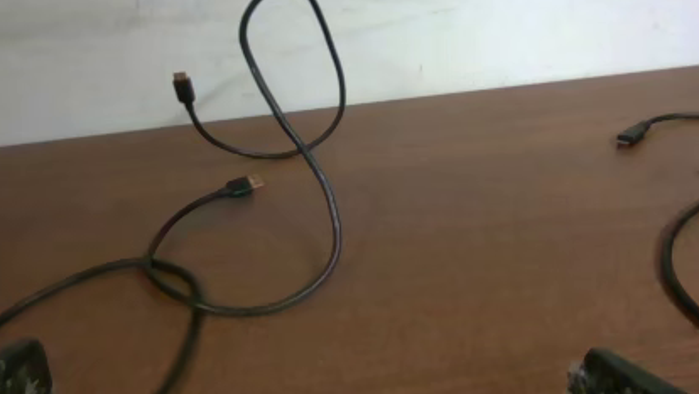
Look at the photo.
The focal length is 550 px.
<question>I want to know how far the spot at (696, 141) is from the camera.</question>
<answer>~49.6 cm</answer>
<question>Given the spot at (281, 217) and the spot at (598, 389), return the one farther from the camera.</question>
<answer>the spot at (281, 217)</answer>
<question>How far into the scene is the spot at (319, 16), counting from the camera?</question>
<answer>~57.3 cm</answer>
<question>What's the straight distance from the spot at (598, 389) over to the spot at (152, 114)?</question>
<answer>~59.8 cm</answer>
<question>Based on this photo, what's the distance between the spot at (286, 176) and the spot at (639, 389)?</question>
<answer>~43.2 cm</answer>
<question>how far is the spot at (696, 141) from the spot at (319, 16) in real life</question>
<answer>~37.5 cm</answer>
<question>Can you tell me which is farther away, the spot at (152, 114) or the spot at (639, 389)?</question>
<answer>the spot at (152, 114)</answer>
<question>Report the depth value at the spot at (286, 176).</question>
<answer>~50.0 cm</answer>
